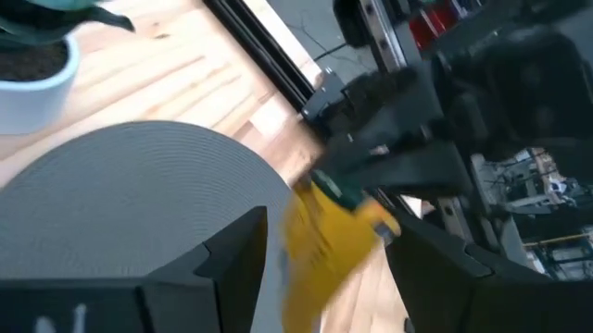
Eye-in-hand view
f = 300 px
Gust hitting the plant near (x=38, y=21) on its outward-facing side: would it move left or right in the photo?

right

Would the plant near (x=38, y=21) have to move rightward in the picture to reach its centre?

yes

